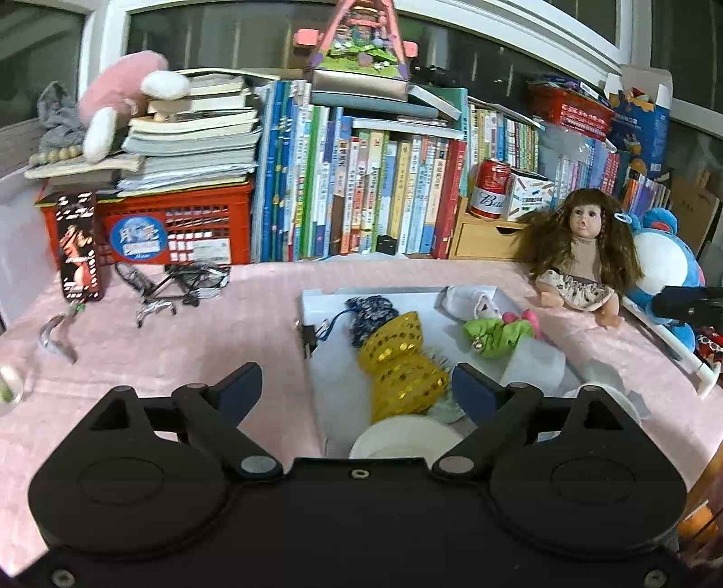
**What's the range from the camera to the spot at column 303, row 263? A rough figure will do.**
Maybe 557 mm.

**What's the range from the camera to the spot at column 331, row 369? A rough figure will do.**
Maybe 347 mm.

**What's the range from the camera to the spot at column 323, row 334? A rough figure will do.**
Maybe 396 mm.

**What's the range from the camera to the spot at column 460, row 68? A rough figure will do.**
Maybe 677 mm.

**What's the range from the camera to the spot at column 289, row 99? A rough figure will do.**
Maybe 431 mm.

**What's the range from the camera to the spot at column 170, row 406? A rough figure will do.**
Maybe 81 mm.

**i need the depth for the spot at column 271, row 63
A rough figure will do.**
Somewhere near 635 mm.

